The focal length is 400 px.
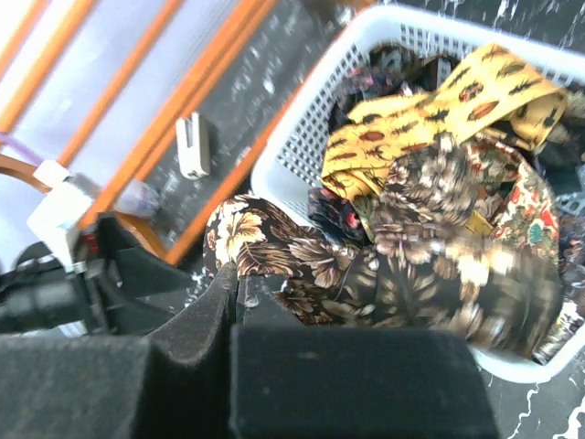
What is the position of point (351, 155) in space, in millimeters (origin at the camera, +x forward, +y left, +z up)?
(388, -56, 61)

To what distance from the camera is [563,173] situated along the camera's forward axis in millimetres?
419

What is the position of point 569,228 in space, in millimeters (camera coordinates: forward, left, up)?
(377, -250, -8)

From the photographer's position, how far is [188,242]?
23.45 inches

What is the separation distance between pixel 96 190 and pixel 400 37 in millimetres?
367

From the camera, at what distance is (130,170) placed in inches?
19.35

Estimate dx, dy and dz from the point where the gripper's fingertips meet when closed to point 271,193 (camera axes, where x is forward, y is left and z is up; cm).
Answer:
(31.5, 0.6, 4.9)

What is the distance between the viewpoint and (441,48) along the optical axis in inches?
17.21

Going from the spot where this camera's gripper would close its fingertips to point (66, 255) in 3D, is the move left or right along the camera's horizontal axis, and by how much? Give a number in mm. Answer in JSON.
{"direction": "left", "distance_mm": 165}

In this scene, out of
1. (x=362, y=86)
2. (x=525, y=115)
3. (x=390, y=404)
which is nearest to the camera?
(x=390, y=404)

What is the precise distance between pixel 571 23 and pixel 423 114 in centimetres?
23.4

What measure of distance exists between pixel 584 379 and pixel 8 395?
0.487m

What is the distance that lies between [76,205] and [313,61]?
1.401 feet

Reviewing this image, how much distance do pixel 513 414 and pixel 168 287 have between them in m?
0.376

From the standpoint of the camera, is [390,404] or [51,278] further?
[51,278]

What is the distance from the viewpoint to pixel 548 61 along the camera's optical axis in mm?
368

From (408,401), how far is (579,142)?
447 millimetres

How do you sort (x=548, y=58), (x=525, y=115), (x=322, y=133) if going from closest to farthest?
(x=548, y=58) → (x=525, y=115) → (x=322, y=133)

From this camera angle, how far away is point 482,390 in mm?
33

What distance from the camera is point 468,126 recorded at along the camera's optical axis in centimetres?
37.1

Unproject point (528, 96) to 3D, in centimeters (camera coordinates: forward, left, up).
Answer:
(35.4, -20.1, 10.5)

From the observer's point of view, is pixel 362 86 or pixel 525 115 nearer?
pixel 525 115

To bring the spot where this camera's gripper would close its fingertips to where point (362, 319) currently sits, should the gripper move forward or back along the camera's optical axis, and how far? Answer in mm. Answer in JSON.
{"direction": "forward", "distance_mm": 33}

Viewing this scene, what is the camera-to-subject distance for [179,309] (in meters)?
0.603

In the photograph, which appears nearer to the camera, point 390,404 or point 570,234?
point 390,404

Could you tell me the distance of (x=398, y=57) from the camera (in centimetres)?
45.9

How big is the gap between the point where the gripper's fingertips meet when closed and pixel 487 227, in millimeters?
272
